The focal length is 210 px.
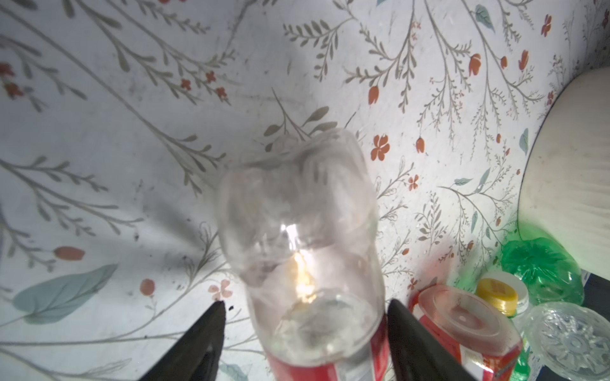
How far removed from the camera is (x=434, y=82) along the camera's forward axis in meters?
0.149

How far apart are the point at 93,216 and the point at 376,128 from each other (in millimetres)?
147

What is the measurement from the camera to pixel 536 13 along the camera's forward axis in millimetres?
183

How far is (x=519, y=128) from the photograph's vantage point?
0.217 metres

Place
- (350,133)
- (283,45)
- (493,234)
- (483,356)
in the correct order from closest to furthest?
(283,45), (350,133), (483,356), (493,234)

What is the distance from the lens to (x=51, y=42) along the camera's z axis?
69mm

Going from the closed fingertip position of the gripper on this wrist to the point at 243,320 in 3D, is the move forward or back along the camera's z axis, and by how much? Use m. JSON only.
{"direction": "forward", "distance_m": 0.031}

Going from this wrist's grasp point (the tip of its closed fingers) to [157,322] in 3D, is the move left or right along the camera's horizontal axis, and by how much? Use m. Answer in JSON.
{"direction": "left", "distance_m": 0.071}

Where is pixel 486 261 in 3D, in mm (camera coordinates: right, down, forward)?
(218, 79, 257)

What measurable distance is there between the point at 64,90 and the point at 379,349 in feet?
0.480

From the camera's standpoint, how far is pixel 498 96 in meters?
0.188

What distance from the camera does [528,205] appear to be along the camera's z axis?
0.813 ft

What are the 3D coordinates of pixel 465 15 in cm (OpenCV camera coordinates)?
(11.1, -11.3, 14.8)

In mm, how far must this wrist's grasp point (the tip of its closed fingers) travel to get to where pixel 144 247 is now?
75

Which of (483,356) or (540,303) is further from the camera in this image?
(540,303)

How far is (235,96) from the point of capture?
3.79 inches

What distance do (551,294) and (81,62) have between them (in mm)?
393

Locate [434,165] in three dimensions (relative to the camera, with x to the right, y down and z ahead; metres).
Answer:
(0.103, -0.019, 0.170)

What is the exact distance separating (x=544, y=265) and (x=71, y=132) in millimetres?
384

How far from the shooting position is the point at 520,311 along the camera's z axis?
0.224 m

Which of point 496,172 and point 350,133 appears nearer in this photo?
point 350,133

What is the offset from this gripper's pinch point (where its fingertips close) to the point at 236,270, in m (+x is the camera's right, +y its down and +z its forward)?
(-0.035, -0.012, 0.018)

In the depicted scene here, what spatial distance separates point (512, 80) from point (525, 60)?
0.022 metres

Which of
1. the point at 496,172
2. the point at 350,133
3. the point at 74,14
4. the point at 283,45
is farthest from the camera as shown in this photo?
the point at 496,172

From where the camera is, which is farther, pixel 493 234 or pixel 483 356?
pixel 493 234

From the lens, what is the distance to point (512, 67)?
0.613 feet

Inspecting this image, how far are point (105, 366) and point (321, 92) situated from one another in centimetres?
16.1
